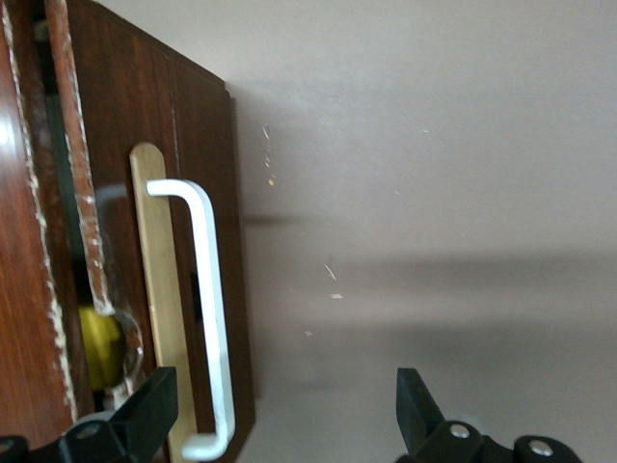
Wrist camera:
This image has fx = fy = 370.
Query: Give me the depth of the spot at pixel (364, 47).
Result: 12 inches
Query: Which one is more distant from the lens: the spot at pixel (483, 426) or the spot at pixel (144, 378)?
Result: the spot at pixel (483, 426)
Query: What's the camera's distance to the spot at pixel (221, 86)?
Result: 13 inches
